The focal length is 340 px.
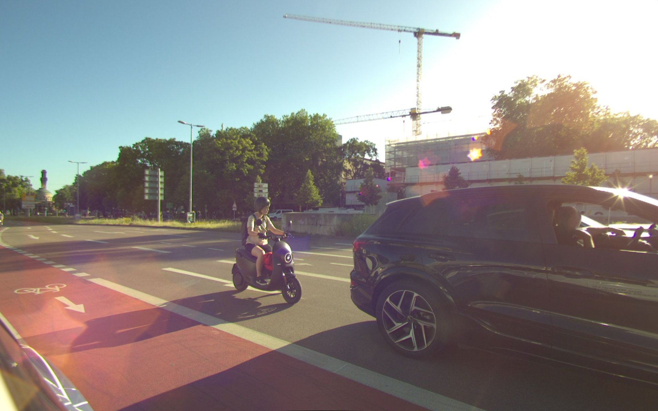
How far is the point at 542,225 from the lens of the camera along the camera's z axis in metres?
2.74

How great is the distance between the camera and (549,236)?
2733 millimetres

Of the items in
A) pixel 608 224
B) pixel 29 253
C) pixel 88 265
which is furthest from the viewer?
pixel 29 253

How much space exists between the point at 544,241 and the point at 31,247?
18684 mm

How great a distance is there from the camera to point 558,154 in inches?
1643

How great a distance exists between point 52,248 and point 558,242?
1738 centimetres

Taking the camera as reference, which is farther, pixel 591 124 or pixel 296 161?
pixel 296 161

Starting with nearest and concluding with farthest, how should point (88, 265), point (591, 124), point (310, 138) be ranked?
point (88, 265) → point (591, 124) → point (310, 138)

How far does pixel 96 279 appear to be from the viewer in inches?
294

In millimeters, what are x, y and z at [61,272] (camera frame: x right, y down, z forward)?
(-6440, 1620, 8378)

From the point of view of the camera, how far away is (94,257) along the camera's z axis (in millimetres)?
11334

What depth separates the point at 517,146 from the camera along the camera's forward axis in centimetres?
5198

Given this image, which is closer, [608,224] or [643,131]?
[608,224]

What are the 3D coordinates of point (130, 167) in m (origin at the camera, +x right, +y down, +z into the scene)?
(-45.22, -8.24, 79.83)

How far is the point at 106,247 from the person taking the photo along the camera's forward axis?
14.2 m

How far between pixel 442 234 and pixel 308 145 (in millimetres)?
76652

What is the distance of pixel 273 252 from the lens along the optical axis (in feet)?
19.3

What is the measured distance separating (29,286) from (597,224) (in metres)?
9.42

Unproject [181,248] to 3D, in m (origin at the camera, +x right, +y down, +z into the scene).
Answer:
(-5.65, 1.69, 13.54)

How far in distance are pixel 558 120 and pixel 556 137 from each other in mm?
8510

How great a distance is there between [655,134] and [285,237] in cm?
6786

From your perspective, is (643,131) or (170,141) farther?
(170,141)

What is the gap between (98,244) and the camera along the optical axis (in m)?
16.0
